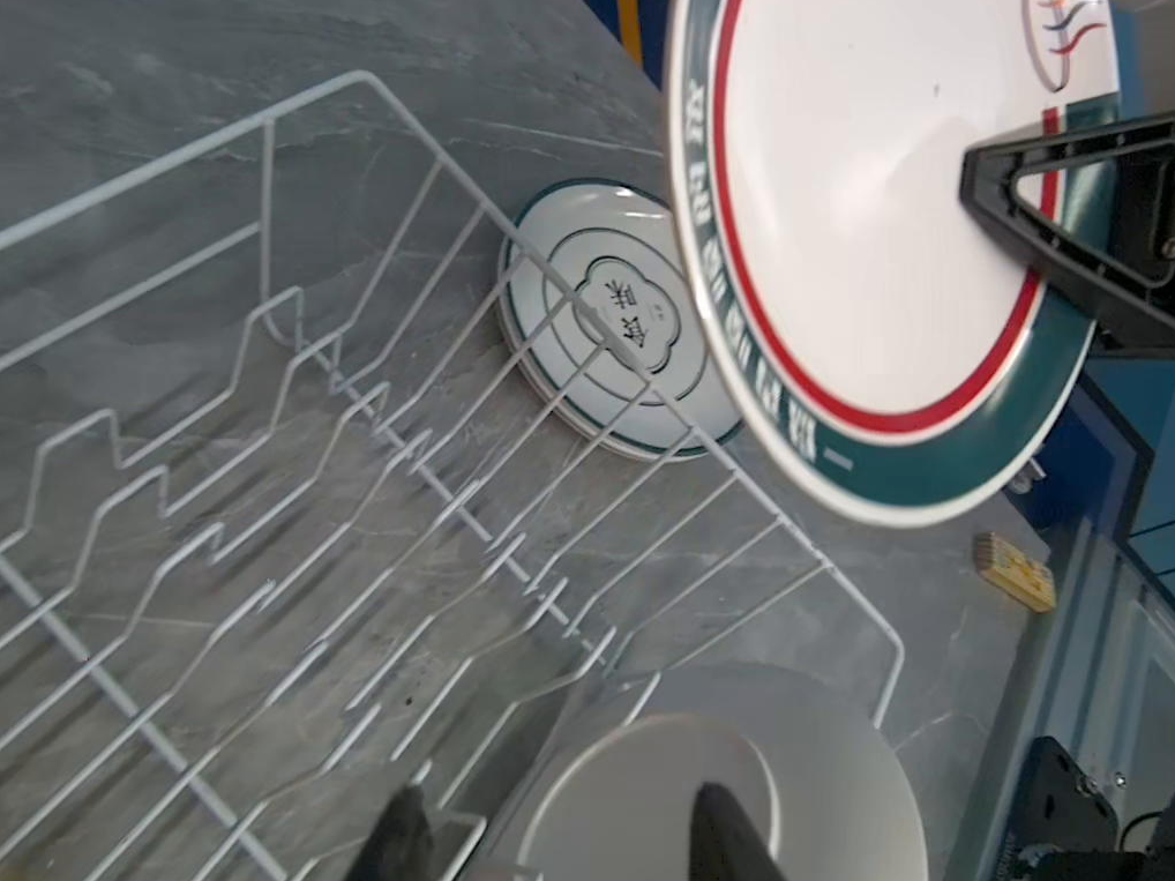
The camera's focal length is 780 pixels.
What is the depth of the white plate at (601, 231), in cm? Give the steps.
True size ≈ 17.2 cm
Edges: (557, 183), (650, 458)
Apparent size = sqrt((650 - 557)^2 + (458 - 183)^2) = 290 px
Depth = focal length * true size / apparent size = 780 * 17.2 / 290 = 46.3 cm
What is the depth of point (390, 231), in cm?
44.8
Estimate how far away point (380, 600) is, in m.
0.355
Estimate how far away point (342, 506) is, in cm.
36.6
